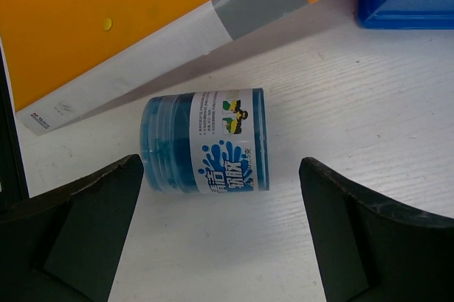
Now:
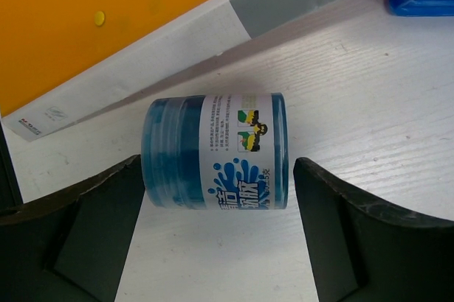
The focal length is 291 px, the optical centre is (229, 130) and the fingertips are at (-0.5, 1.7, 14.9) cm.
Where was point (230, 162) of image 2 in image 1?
[217, 144]
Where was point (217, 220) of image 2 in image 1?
[205, 210]
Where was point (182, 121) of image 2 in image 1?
[175, 113]
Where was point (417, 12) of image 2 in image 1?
[381, 25]
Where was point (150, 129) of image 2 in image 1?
[148, 119]
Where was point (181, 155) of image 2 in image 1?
[174, 141]
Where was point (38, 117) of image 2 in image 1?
[48, 111]
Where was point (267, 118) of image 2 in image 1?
[248, 107]
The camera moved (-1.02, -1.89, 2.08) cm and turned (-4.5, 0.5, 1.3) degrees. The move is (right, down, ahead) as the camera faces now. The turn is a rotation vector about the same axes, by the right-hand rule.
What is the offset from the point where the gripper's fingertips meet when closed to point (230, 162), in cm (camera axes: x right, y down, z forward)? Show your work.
Same point in image 1: (217, 144)
Lens distortion: small
With the camera's turn undone = (217, 144) rotated by (4.5, -0.5, -1.3) degrees = (215, 121)
Shift in y = 121 - 162 = -41 px
Pixels from centre = 121 - 130 = -9 px
Depth = (focal length * move down - pixels from centre * move ahead) / shift = (291 * (-1.89) - (-9) * 2.08) / (-41) = (-549.99 - (-18.72)) / (-41) = -531.27 / (-41) = 13.0 cm
Right of the camera = (x - centre x) * depth / focal length = (230 - 229) * 13.0 / 291 = 0.0 cm
Down from the camera = (y - centre y) * depth / focal length = (162 - 130) * 13.0 / 291 = 1.4 cm
From the fingertips = (right, down, depth) - fingertips = (0.0, 1.4, 13.0) - (-0.5, 1.7, 14.9) = (0.5, -0.3, -1.9) cm
Between the fingers? maybe
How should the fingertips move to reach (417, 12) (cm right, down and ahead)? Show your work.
Same point in image 1: (381, 25)
Lens distortion: small
With the camera's turn undone = (381, 25) rotated by (4.5, -0.5, -1.3) degrees = (380, -5)
Shift in x = 380 - 417 = -37 px
Pixels from centre = 380 - 229 = 151 px
Depth = (focal length * move right - pixels from centre * move ahead) / shift = (291 * (-1.02) - 151 * 2.08) / (-37) = (-296.82 - 314.08) / (-37) = -610.9 / (-37) = 16.5 cm
Right of the camera: about 10.8 cm
Down from the camera: about -6.8 cm
From the fingertips = (right, down, depth) - fingertips = (10.8, -6.8, 16.5) - (-0.5, 1.7, 14.9) = (11.3, -8.5, 1.6) cm
Between the fingers? no
